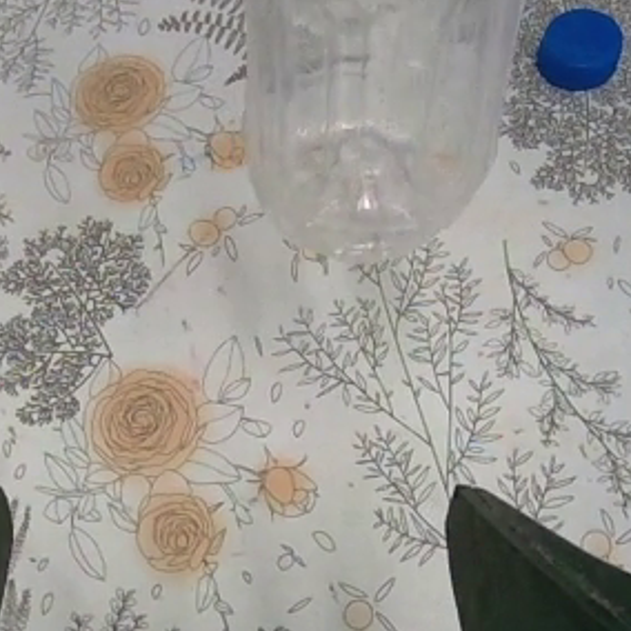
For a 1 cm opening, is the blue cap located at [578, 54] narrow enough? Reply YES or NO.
NO

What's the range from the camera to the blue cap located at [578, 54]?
It's 326 mm away.

